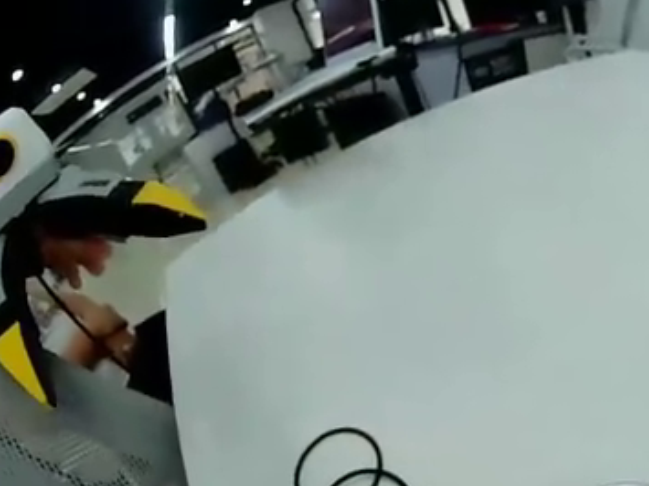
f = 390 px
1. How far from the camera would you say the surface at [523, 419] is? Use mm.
about 126 millimeters
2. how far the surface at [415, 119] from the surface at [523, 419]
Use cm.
about 52.1 centimeters
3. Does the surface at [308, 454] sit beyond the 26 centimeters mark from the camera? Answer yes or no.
no
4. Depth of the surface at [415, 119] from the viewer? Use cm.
about 57.2 centimeters
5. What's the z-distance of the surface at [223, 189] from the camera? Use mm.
about 3674 millimeters
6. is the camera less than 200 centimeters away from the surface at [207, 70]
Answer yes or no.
no
